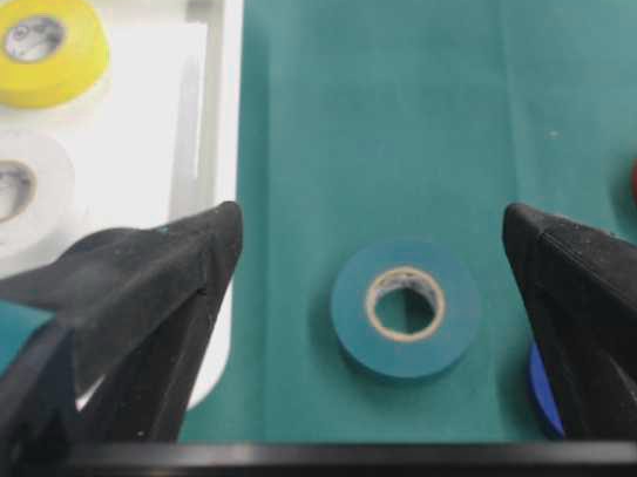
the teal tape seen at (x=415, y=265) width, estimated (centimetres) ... 7.0
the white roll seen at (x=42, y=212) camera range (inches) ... 14.6
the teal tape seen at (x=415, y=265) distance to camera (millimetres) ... 364
